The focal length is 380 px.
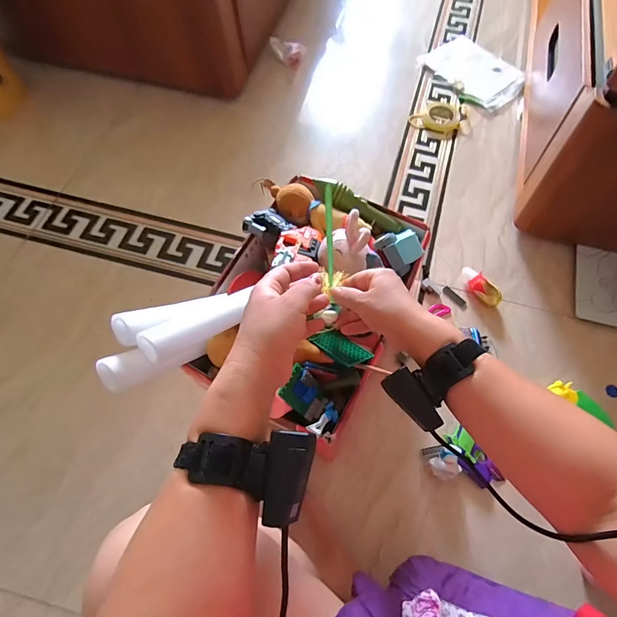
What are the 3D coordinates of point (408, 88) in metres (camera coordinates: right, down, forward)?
(0.334, -0.702, 1.275)

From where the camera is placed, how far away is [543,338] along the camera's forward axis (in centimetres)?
80.9

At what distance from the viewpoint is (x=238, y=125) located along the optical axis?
3.431 feet

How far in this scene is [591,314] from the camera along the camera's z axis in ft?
2.684

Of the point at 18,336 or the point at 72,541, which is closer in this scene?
the point at 72,541

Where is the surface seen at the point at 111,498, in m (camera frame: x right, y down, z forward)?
(-0.367, 0.365, 0.717)

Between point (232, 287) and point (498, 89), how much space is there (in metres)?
1.155

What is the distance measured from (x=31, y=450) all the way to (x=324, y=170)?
918mm

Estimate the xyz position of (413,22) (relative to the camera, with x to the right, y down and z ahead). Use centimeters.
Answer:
(40.7, -105.2, 149.5)

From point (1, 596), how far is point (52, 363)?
407mm

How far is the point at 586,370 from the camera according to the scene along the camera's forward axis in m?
0.761

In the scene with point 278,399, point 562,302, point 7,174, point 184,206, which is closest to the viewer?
point 278,399

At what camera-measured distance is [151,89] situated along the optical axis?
1269mm

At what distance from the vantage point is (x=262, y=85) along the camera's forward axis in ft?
4.151

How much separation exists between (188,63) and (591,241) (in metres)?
1.268

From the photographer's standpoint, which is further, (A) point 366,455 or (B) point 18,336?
(B) point 18,336

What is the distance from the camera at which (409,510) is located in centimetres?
65.8

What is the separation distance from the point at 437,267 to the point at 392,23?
4.402 ft

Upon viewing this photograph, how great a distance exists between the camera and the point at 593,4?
0.843 meters

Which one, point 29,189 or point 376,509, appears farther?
point 29,189

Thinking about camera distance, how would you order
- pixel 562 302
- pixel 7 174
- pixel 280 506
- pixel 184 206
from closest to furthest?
pixel 280 506 < pixel 562 302 < pixel 184 206 < pixel 7 174

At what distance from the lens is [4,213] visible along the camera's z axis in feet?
3.415

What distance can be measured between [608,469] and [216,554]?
290 mm
